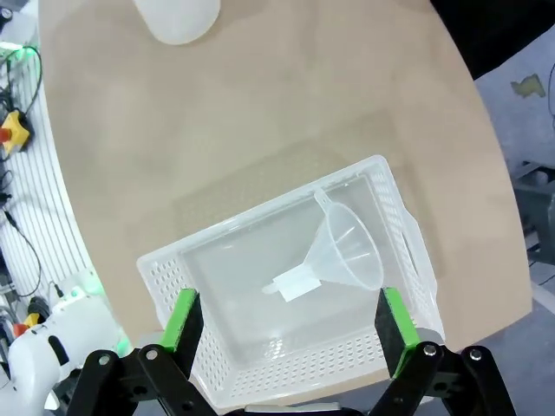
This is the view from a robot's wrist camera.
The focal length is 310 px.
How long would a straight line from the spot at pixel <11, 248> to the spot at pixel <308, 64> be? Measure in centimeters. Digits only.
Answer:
88.4
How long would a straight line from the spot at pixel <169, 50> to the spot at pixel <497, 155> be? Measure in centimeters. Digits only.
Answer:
45.1
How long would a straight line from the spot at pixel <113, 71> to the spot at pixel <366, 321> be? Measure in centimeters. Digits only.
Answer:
49.8
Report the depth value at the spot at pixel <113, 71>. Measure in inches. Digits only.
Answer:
15.3
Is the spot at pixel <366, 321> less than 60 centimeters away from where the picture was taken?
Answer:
Yep
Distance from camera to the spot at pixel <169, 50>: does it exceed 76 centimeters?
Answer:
Nope
